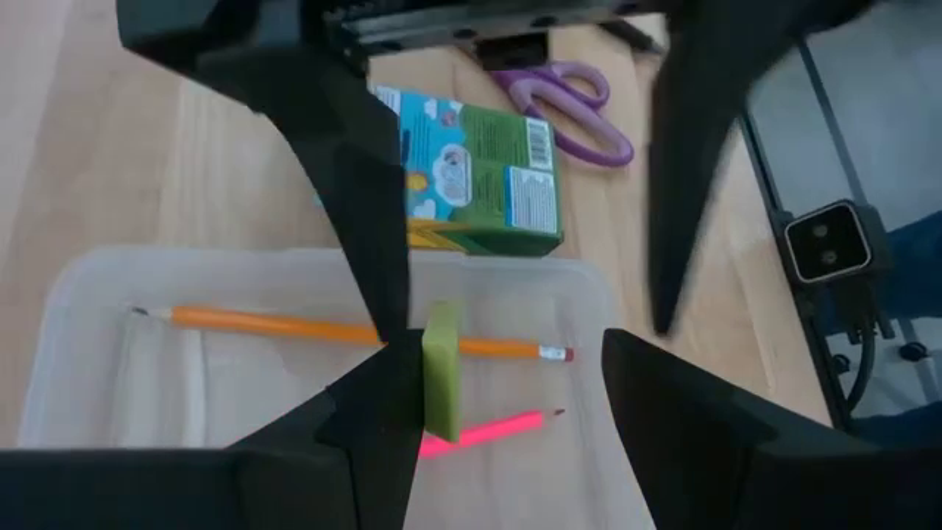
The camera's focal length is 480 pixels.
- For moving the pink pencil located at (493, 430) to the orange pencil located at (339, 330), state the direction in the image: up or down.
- Up
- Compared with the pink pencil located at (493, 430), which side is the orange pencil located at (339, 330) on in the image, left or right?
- Left
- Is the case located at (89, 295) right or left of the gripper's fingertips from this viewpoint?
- Left
